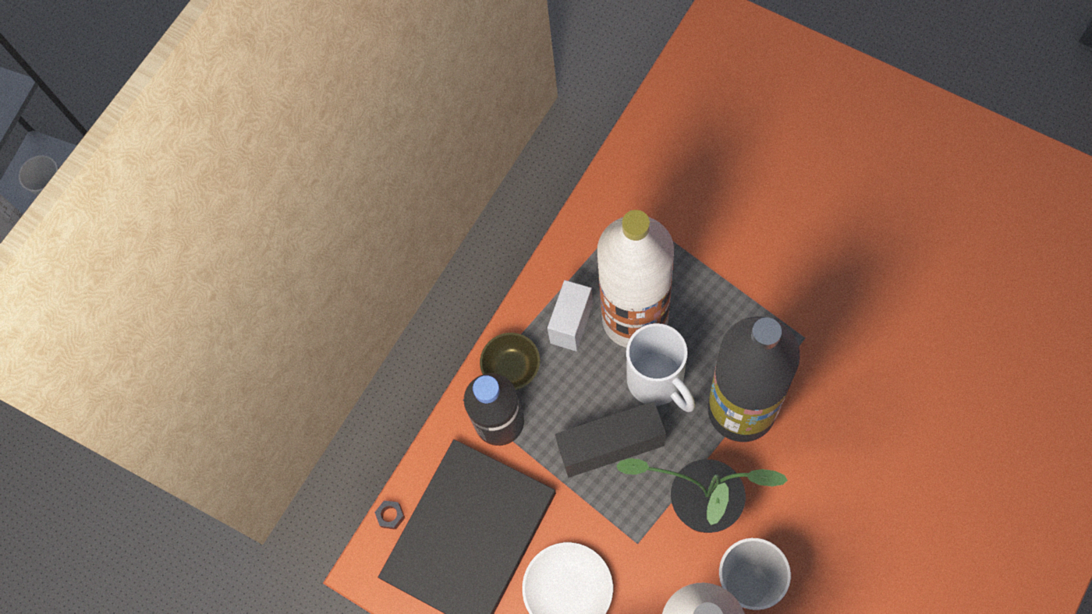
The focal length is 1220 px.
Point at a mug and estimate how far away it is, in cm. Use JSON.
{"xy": [657, 361], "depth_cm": 159.7}
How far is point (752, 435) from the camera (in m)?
1.529
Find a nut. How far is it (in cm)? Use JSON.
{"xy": [384, 509], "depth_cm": 154.9}
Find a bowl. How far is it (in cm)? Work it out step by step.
Pixel: (567, 581)
Endpoints: (523, 578), (611, 578)
Span in the image = 611 - 523 = 88 px
Actual span ≈ 10.7 cm
Depth = focal length × actual span / span in the image = 1220 × 10.7 / 88 = 148.3 cm
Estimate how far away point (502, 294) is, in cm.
230.2
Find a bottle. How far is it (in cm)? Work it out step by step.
Pixel: (752, 378)
Endpoints: (715, 367), (787, 391)
Span in the image = √((787 - 715)² + (391 - 367)²) = 76 px
Actual span ≈ 8.2 cm
Depth = focal length × actual span / span in the image = 1220 × 8.2 / 76 = 131.6 cm
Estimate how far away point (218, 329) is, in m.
1.625
